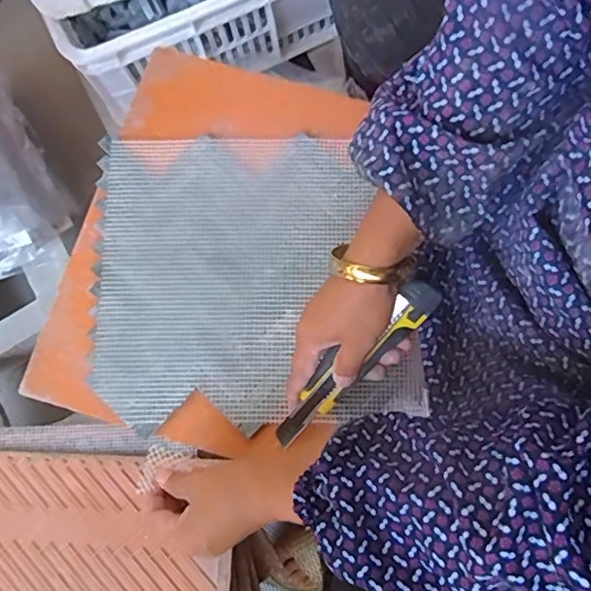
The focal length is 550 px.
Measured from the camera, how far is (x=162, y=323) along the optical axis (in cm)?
50.5

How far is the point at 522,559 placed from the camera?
249 mm

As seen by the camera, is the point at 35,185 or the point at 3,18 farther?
the point at 3,18

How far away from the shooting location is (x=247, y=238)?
52.1 centimetres

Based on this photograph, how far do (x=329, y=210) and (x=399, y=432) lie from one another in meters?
0.241

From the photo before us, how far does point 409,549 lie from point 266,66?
671 mm

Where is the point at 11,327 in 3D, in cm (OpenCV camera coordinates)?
(-36.7, 4.6, 76.8)

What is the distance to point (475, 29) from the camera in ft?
1.033

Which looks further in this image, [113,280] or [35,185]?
[35,185]

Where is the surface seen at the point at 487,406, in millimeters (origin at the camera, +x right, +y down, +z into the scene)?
(130, 75, 357)

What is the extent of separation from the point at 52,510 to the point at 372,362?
15.69 inches

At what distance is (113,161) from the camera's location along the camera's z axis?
0.542 m

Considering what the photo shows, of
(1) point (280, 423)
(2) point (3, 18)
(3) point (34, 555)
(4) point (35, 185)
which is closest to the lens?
(1) point (280, 423)

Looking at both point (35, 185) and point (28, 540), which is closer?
point (28, 540)

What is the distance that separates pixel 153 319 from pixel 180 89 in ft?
0.716

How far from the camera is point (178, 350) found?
0.495 meters

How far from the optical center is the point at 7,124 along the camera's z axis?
31.51 inches

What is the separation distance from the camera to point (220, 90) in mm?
560

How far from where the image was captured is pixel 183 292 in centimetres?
51.4

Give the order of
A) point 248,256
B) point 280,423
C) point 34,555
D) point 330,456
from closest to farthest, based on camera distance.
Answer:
point 330,456 < point 280,423 < point 248,256 < point 34,555

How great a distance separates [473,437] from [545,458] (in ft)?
0.221

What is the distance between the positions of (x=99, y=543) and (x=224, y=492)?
27.9cm

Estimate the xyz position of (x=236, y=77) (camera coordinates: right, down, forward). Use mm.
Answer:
(-53, -203, 565)
